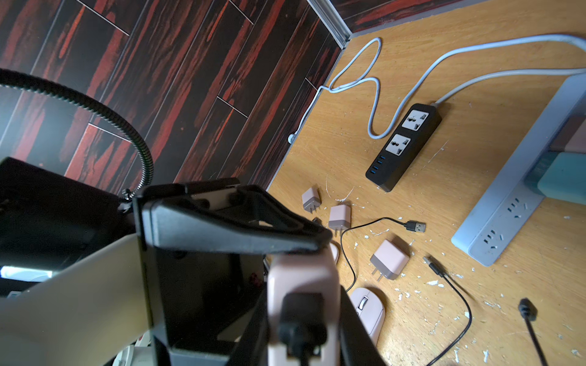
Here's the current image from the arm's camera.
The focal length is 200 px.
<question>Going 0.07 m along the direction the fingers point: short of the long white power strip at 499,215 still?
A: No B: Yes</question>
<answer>B</answer>
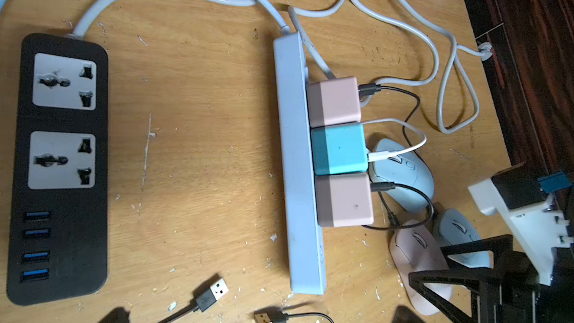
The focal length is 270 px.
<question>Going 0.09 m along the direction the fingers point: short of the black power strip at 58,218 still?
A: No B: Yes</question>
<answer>A</answer>
